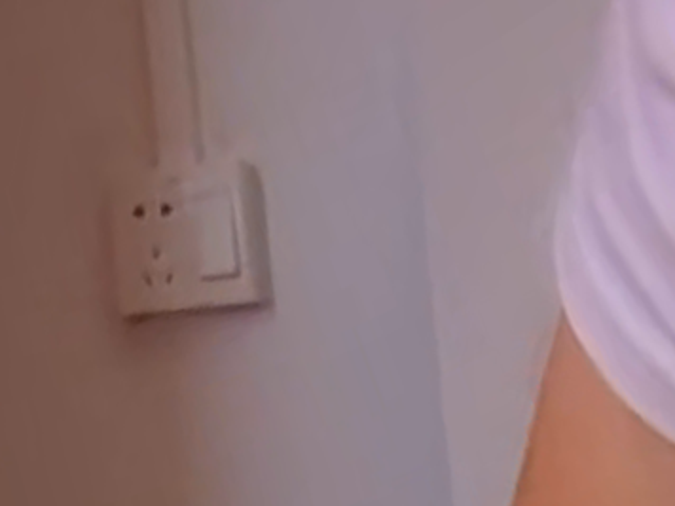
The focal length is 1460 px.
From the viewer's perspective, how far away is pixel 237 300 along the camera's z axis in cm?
86.9

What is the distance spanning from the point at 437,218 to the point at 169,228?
17.8 cm

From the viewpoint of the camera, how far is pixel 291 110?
926 mm

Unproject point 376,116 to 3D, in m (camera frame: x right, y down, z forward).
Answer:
(0.025, -0.090, 0.965)

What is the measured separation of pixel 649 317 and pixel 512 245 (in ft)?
2.385

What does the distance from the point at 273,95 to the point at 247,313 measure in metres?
0.145

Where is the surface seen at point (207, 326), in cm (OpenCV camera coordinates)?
(-7.8, 4.4, 87.5)

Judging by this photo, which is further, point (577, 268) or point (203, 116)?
point (203, 116)

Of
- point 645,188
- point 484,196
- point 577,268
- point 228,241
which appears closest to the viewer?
point 645,188

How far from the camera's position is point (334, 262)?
2.978ft

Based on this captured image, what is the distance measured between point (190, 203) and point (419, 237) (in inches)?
6.18

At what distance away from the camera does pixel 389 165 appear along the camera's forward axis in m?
0.947

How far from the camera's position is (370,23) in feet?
3.326

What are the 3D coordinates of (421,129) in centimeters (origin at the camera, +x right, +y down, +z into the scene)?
(5.5, -8.1, 97.4)

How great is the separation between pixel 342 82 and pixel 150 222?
0.593 ft

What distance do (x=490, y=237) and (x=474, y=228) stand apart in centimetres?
1.3

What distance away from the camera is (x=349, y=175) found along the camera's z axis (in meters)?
0.922

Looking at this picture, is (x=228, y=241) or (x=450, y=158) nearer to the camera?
(x=228, y=241)

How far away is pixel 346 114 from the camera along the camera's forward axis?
3.167 ft

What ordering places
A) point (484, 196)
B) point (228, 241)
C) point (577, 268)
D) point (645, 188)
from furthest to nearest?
point (484, 196)
point (228, 241)
point (577, 268)
point (645, 188)

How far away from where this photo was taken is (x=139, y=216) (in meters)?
0.883

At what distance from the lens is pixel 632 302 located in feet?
0.837

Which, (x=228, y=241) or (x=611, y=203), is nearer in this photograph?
(x=611, y=203)
